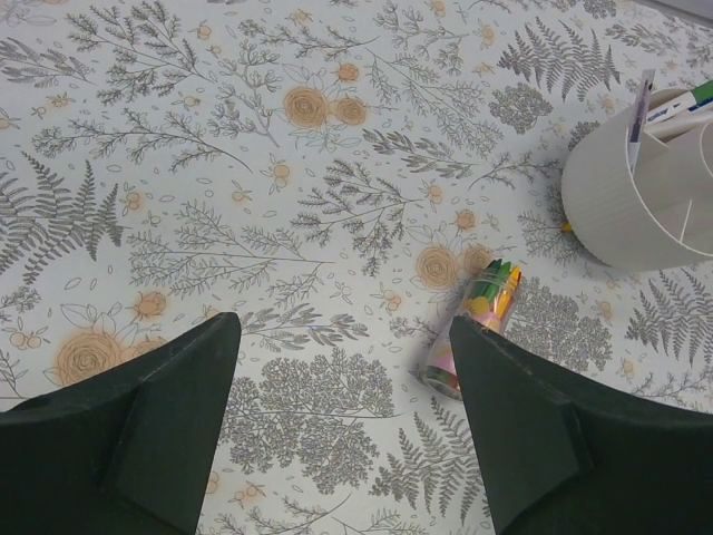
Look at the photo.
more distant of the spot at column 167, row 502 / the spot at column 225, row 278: spot at column 225, row 278
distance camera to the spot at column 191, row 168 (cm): 35
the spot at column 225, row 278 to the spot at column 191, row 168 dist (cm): 9
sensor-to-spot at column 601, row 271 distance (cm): 43
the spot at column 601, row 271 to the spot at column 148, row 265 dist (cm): 41
